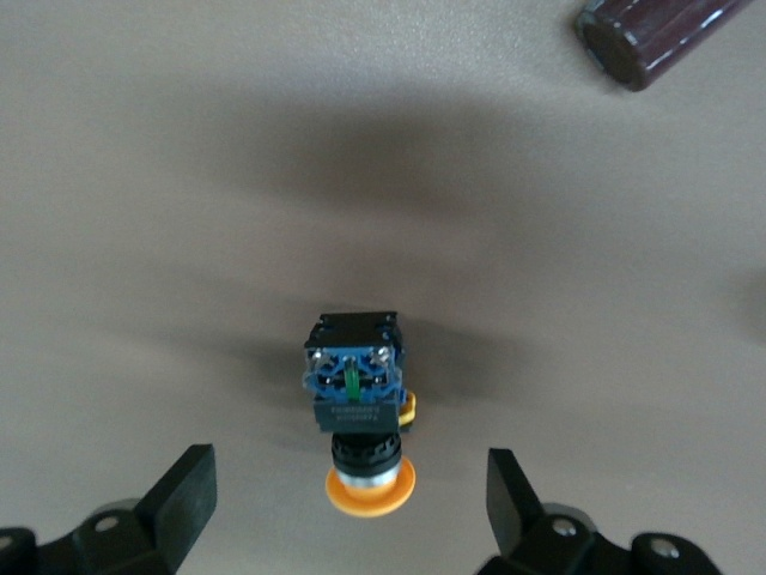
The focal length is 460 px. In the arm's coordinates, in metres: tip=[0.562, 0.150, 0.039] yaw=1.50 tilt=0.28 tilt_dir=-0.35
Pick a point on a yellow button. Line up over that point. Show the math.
Yellow button: pixel (357, 413)
Spot straight below the gripper: (360, 429)
Error right in the picture ≈ -0.001 m
Error up in the picture ≈ 0.008 m
Picture right, in the arm's axes = (cos(yaw), sin(yaw)) = (cos(1.50), sin(1.50)) = (0.071, 0.997)
Picture up, in the arm's axes = (-sin(yaw), cos(yaw)) = (-0.997, 0.071)
Move = error right × picture right + error up × picture up = -0.001 × (0.071, 0.997) + 0.008 × (-0.997, 0.071) = (-0.008, 0.000) m
New position = tip + move = (0.562, 0.150) + (-0.008, 0.000) = (0.554, 0.150) m
Length of the move = √((-0.008)² + 0.000²) = 0.008 m
Lined up before moving (within 0.02 m)? 0.008 < 0.02, so yes
